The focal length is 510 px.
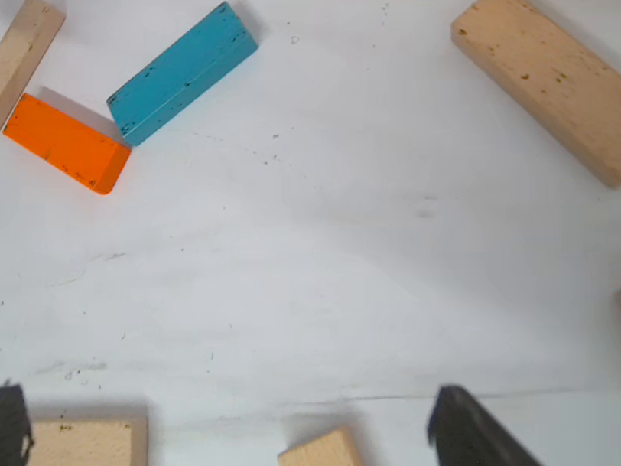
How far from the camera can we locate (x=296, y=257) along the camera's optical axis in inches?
9.90

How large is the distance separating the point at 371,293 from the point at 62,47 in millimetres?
248

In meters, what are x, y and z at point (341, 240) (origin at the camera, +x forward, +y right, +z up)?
(0.247, 0.012, -0.001)

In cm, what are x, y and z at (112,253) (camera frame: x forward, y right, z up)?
(27.7, -11.1, -1.0)

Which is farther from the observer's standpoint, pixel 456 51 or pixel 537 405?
pixel 456 51

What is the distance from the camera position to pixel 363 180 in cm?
24.9

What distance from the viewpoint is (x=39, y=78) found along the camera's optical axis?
1.027 feet

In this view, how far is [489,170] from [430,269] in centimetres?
4.8

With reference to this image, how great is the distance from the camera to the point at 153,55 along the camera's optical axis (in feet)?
0.96

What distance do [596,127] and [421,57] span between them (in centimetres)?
7.8

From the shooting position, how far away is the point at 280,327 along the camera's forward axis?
248mm

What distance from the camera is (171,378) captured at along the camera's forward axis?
256 mm

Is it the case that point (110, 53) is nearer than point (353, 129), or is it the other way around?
point (353, 129)

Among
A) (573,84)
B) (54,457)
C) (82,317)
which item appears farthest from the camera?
(82,317)

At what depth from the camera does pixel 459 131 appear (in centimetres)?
24.3

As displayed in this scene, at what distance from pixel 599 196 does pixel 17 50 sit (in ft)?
1.09

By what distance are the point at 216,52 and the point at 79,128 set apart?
0.09 m

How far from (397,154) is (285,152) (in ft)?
0.18

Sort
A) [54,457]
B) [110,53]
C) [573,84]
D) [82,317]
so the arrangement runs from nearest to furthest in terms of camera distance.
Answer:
[573,84]
[54,457]
[82,317]
[110,53]

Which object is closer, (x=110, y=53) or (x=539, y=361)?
(x=539, y=361)

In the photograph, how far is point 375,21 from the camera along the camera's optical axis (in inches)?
10.32

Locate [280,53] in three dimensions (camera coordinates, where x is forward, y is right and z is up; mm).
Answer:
(273, -17, 93)

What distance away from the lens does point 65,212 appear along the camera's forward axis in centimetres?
28.9
